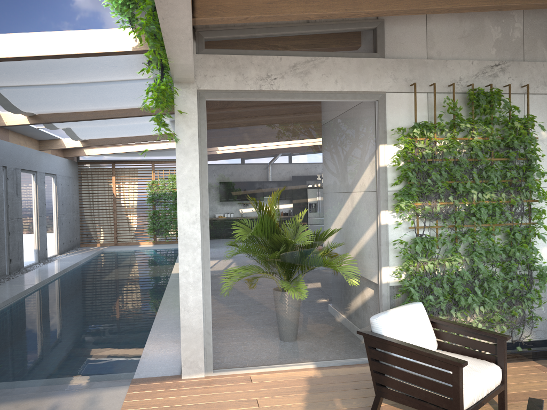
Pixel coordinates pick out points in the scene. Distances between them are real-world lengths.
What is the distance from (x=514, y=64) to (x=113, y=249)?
1430 cm

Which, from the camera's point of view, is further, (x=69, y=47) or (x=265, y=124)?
(x=69, y=47)

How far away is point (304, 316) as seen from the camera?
4577 millimetres

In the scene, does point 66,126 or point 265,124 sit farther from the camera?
point 66,126

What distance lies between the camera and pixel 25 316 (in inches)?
285

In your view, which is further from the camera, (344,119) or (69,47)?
(69,47)

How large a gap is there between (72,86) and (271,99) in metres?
4.68

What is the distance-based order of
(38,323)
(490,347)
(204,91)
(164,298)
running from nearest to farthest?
(490,347), (204,91), (38,323), (164,298)

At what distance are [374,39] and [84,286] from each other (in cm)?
768

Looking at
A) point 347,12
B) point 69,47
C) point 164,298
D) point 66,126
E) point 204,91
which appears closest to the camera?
point 347,12

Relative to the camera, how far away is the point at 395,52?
465 centimetres

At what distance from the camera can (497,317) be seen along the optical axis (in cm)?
468

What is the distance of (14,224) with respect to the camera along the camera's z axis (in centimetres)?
1107

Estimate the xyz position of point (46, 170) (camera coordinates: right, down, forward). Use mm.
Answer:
(-6486, -986, 13550)

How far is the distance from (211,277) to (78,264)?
9.78 meters

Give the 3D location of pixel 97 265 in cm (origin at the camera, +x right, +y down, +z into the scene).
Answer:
(-473, 162, 1274)

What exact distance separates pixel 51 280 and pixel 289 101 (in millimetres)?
8212

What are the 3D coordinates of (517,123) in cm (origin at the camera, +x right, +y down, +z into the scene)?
(239, -80, 463)

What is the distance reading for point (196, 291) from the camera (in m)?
4.36

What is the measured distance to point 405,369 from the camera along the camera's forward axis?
3250 mm

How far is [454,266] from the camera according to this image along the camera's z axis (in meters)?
4.53

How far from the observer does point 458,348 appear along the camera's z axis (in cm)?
376

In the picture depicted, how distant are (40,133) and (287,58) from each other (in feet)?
32.2
